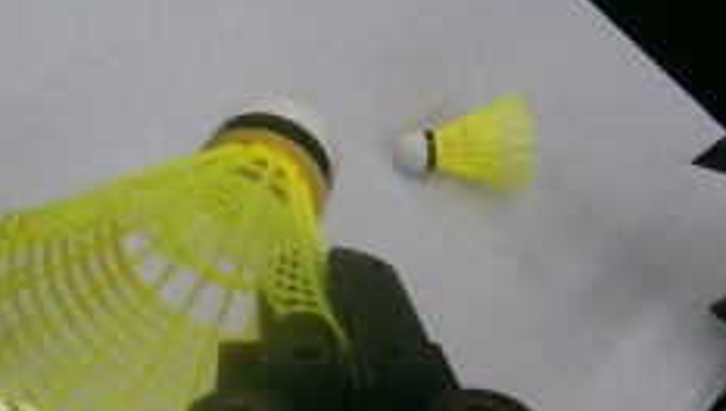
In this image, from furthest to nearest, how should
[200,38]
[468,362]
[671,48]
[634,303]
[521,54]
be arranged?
1. [671,48]
2. [521,54]
3. [634,303]
4. [200,38]
5. [468,362]

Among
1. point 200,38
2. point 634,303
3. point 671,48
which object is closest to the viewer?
point 200,38

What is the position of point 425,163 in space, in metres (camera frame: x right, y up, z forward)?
(0.038, 0.026, 0.455)

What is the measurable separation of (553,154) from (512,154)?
0.302 feet

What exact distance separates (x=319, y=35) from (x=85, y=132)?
0.19 metres

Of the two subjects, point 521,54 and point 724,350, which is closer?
point 724,350

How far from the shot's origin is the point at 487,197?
0.49 meters

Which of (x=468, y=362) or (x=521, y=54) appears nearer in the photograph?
(x=468, y=362)

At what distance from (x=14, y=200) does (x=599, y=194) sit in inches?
15.86

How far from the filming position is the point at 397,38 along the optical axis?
0.53m

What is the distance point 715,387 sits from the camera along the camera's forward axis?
481 millimetres

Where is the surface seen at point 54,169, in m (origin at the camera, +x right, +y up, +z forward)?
(-0.176, 0.021, 0.369)

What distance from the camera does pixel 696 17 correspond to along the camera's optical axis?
2.432 feet

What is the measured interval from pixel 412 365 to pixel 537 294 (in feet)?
1.31

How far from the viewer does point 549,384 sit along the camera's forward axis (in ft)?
1.42

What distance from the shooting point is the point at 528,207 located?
1.626 ft

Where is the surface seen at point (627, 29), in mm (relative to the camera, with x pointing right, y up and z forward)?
(264, 176, 753)

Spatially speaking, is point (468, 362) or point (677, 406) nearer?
point (468, 362)

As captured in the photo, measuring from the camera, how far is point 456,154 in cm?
45.5

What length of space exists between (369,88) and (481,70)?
0.333 ft

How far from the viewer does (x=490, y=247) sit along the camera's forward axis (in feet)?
1.53

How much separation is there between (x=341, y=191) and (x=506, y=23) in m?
0.23

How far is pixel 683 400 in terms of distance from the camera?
1.529ft
